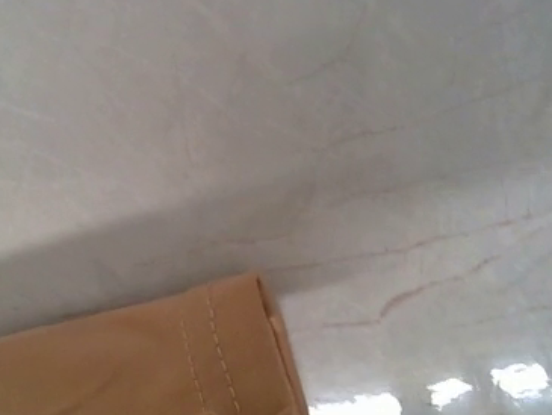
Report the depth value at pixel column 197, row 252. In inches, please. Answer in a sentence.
I'd say 5.5 inches.
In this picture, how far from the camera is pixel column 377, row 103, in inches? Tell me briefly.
Roughly 5.2 inches.
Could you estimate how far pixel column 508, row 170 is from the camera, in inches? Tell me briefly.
5.3 inches or so.
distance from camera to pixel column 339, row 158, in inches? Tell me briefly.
About 5.3 inches from the camera.
